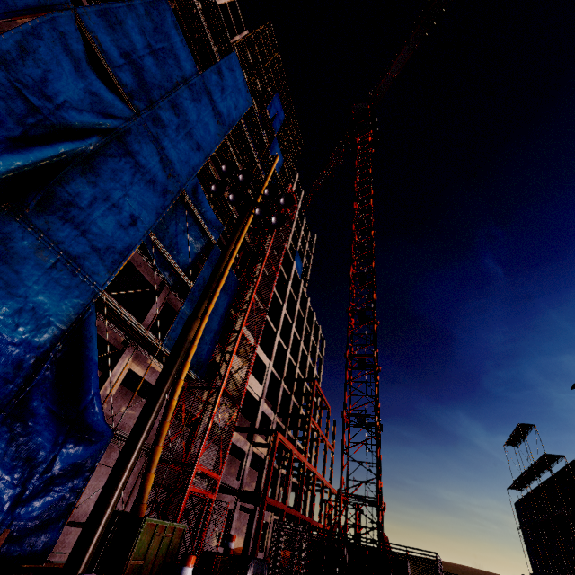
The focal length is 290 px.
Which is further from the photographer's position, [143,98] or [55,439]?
[143,98]

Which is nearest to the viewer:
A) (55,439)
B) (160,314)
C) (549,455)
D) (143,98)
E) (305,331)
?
(55,439)

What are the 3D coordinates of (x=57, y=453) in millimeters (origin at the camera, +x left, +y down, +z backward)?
(7529, 5437, -9430)

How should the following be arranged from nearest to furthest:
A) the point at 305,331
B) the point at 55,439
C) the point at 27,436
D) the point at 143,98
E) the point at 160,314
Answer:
the point at 27,436 → the point at 55,439 → the point at 143,98 → the point at 160,314 → the point at 305,331

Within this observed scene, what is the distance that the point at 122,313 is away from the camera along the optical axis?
41.3ft

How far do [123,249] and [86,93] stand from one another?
6.17m

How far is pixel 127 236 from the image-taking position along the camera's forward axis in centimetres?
1288

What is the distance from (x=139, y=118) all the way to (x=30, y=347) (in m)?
11.4

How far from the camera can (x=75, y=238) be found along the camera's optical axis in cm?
1073

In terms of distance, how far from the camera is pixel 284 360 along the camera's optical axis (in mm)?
34812

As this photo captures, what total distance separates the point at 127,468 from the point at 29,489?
6684 mm

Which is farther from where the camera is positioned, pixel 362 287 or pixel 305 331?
pixel 305 331

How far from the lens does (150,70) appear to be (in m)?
15.1

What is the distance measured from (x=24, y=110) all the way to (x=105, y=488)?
11514 mm

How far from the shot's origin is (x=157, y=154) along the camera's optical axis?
49.4ft

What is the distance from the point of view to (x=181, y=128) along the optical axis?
16984 millimetres

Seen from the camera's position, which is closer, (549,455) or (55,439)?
(55,439)

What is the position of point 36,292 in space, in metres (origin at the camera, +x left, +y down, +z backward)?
(8.24, 0.16, -9.44)

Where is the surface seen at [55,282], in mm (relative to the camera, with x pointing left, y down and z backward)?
(8072, -172, -9992)

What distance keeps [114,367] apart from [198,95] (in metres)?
17.4

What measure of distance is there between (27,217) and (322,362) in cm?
4692

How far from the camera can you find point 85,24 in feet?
38.8

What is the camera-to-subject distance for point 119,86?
43.5 ft
